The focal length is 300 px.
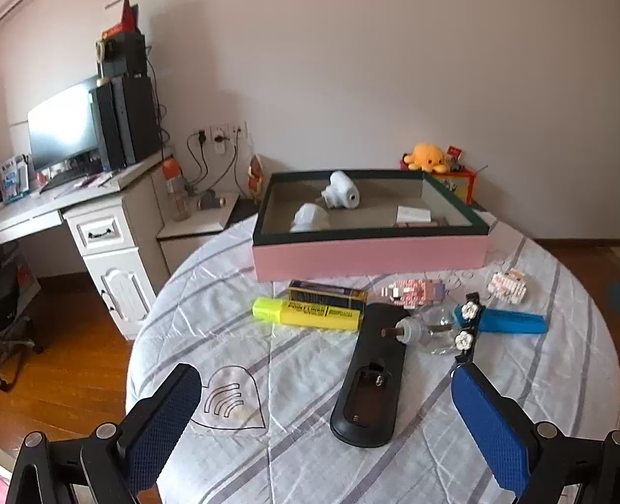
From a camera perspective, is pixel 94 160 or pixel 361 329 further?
pixel 94 160

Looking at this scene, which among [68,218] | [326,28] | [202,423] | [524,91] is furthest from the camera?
[524,91]

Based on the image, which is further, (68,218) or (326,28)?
(326,28)

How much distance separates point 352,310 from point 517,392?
168 mm

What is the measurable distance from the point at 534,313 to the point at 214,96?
1.387 meters

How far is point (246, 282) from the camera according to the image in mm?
338

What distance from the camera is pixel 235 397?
0.206 meters

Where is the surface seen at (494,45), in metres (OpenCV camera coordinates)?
(0.923, -1.102, 1.077)

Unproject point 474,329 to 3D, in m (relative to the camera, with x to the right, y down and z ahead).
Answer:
(0.138, 0.063, 0.222)

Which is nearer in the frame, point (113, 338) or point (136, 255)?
point (136, 255)

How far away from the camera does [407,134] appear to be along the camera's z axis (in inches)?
52.46

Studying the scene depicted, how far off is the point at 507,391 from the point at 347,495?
0.150 m

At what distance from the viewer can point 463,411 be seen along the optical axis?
0.281ft

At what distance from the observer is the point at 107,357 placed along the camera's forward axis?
1093mm

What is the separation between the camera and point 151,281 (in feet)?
3.429

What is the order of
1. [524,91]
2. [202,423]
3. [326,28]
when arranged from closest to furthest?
[202,423], [326,28], [524,91]

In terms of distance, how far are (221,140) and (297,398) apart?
130.9cm

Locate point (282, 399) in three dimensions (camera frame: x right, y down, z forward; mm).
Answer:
(-21, 109, 205)

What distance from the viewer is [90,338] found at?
118.9cm

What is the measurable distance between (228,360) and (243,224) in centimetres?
27.0

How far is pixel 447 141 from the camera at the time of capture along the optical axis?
1.352 m

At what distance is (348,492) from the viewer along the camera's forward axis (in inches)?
5.47

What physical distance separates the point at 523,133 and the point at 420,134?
675 millimetres
